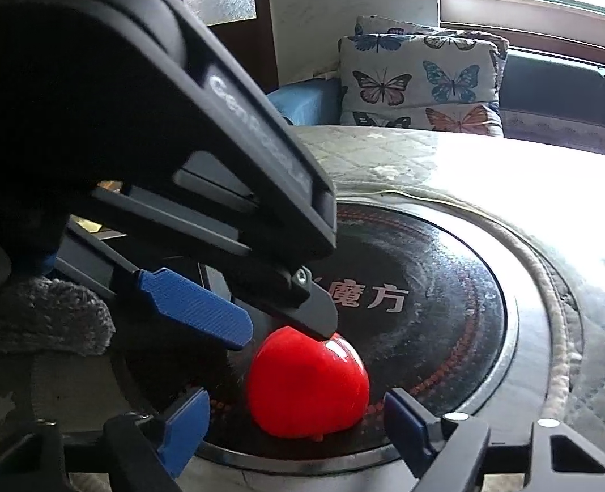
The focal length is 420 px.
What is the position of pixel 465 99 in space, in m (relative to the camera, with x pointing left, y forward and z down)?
(-0.584, 1.378, -0.538)

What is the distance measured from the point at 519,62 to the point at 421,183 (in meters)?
1.520

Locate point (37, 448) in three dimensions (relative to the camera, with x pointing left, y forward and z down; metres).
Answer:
(0.057, 0.069, 0.042)

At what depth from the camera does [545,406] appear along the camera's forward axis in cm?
15.5

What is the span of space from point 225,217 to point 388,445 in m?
0.119

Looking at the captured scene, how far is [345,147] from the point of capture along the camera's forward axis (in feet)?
1.517

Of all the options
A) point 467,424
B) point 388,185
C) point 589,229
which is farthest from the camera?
point 388,185

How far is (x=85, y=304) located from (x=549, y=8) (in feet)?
8.547

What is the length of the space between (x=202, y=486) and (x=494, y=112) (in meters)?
1.547

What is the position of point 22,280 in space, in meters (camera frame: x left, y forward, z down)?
(0.065, 0.082, 0.006)

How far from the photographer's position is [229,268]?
10.9 cm

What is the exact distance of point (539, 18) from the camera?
182.7cm

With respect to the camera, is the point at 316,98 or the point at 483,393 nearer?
the point at 483,393

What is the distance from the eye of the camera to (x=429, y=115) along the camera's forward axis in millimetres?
1416

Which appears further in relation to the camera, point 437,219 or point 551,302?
point 437,219

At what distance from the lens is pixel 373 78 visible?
147.9 cm

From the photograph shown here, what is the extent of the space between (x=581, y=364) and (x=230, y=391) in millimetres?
174

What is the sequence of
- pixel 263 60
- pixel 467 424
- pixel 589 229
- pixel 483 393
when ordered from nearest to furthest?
pixel 467 424 → pixel 483 393 → pixel 589 229 → pixel 263 60

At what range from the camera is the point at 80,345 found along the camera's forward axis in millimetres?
85

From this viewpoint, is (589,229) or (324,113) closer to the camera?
(589,229)

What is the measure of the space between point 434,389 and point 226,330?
9.6cm

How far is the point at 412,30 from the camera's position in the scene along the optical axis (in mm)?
1498

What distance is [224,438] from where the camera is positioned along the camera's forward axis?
16.2 cm
